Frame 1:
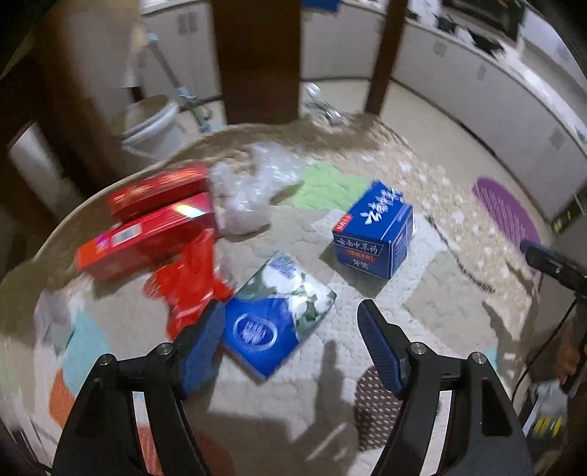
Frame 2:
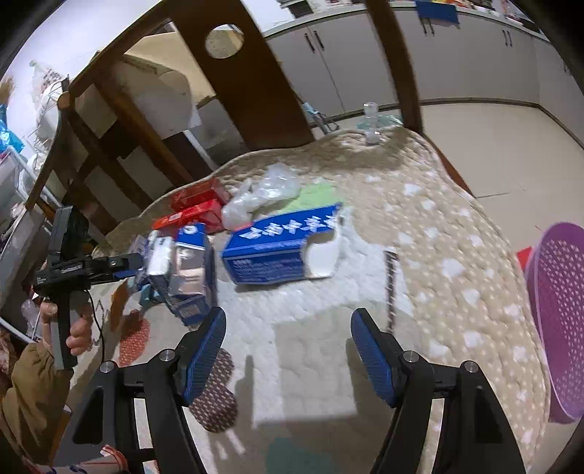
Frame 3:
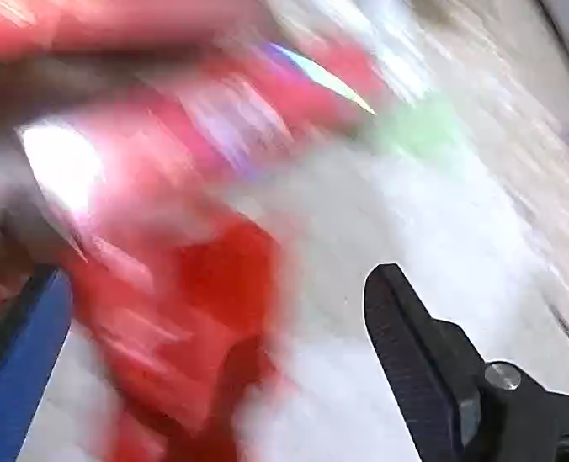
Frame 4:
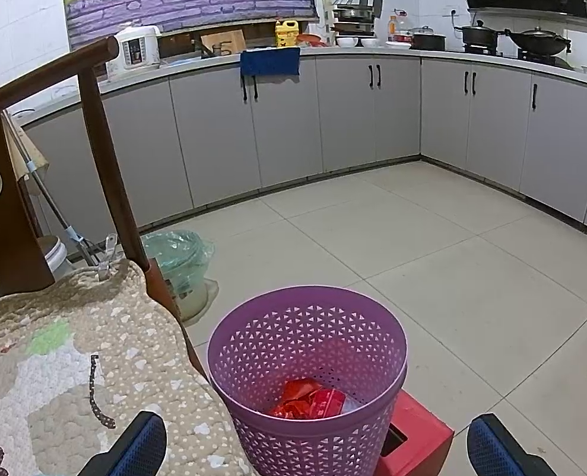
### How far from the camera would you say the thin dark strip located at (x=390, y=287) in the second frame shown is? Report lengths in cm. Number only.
15.4

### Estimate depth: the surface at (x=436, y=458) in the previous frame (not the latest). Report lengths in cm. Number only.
8.0

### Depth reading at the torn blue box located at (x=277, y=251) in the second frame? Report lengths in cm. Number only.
17.6

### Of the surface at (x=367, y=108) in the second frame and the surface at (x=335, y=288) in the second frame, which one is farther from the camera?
surface at (x=367, y=108) in the second frame

